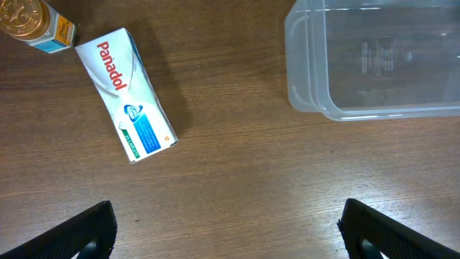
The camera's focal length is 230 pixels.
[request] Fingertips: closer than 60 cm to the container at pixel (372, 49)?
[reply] yes
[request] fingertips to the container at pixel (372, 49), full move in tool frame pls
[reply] 16.7 cm right, 3.8 cm up and 21.7 cm forward
